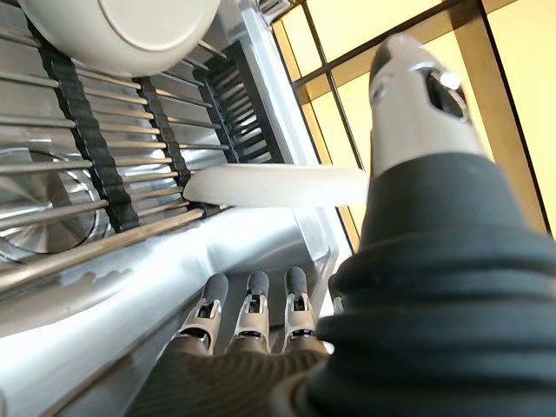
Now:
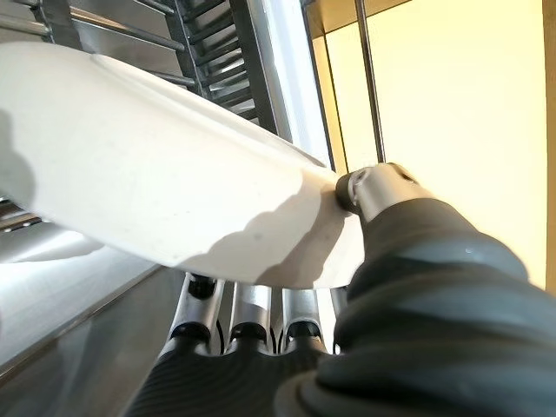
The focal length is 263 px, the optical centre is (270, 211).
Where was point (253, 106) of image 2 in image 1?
[269, 157]
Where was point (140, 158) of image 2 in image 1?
[239, 188]
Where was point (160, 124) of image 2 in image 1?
[244, 173]
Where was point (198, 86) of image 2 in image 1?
[231, 149]
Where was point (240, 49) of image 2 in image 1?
[257, 124]
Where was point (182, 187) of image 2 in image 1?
[257, 198]
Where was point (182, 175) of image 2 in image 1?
[257, 193]
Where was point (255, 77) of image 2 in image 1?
[269, 139]
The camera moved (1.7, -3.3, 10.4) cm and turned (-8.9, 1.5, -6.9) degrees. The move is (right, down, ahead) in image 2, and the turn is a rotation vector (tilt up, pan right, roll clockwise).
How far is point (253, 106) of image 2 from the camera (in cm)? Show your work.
Same point in image 1: (269, 157)
Lens distortion: small
With the camera's turn undone = (269, 157) rotated by (8.9, -1.5, 6.9) degrees = (271, 113)
Parallax in x = 271 - 253 = 18 px
Pixels from centre = 271 - 270 = 1 px
Depth = (focal length · move right - pixels from centre · move ahead) / parallax = (263 · 1.7 - 1 · 10.4) / 18 = (447.1 - 10.4) / 18 = 436.7 / 18 = 24.3 cm
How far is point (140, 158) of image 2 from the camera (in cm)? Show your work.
Same point in image 1: (239, 188)
Lens distortion: small
With the camera's turn undone = (239, 188) rotated by (8.9, -1.5, 6.9) degrees = (237, 142)
Parallax in x = 237 - 140 = 97 px
Pixels from centre = 237 - 270 = -33 px
Depth = (focal length · move right - pixels from centre · move ahead) / parallax = (263 · 1.7 - (-33) · 10.4) / 97 = (447.1 - (-343.2)) / 97 = 790.3 / 97 = 8.1 cm
